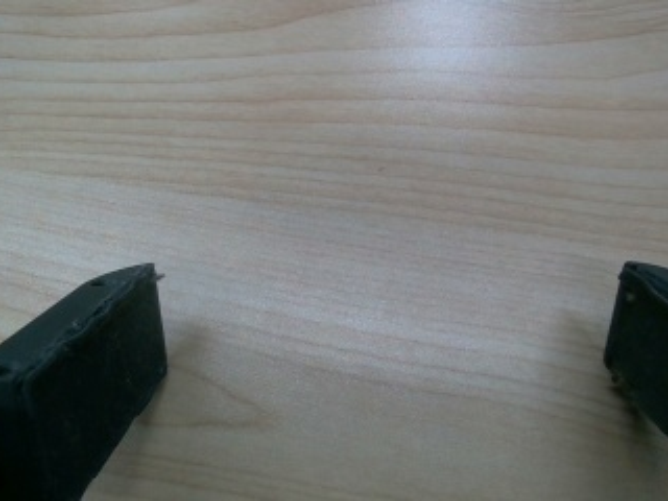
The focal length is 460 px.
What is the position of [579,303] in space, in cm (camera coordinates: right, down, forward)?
(6.3, 1.4, 11.4)

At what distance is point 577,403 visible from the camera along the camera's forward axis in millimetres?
104

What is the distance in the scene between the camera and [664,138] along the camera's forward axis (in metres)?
0.134

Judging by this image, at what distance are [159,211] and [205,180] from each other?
0.016 metres

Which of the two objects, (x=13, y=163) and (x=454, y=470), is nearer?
(x=454, y=470)

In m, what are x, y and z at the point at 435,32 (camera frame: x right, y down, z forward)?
(0.036, -0.077, 0.159)

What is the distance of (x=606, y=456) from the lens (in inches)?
3.87

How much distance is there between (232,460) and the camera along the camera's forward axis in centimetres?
10.3

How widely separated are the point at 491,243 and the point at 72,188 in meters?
0.125

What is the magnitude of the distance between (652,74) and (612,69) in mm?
12

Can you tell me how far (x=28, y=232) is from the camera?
0.134m

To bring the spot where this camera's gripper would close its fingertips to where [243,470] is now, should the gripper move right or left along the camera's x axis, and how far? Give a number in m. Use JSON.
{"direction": "left", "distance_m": 0.032}

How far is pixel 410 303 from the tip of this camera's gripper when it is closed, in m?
0.012

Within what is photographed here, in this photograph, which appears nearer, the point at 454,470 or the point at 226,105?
the point at 454,470

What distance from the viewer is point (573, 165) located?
0.132 m

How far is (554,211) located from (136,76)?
14.4 cm

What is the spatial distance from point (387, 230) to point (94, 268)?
0.082 metres

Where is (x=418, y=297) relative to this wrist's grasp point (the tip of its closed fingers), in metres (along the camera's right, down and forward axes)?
(0.010, 0.006, 0.006)

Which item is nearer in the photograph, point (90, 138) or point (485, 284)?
point (485, 284)

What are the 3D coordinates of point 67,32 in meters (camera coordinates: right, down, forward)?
(-0.100, -0.082, 0.172)

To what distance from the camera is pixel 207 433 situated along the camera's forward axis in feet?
0.349

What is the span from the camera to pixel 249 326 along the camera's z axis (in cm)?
11.7

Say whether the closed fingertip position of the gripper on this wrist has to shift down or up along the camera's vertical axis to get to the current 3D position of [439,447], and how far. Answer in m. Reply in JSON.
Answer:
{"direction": "down", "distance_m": 0.038}

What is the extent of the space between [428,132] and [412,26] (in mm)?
48

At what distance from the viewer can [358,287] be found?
0.120 m
